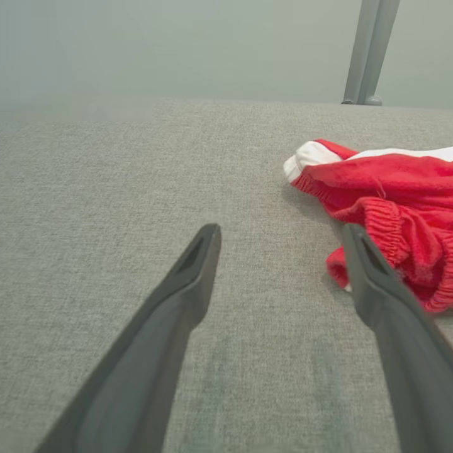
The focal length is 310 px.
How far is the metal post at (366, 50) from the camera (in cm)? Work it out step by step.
Physical size ≈ 6.0 cm
Edges: (352, 48), (385, 54)
Apparent size = √((385 - 352)² + (54 - 48)²) = 34 px
Depth = focal length × physical size / apparent size = 310 × 6.0 / 34 = 54.7 cm
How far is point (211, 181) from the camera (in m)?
0.229
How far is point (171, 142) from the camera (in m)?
0.264
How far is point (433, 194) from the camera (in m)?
0.183
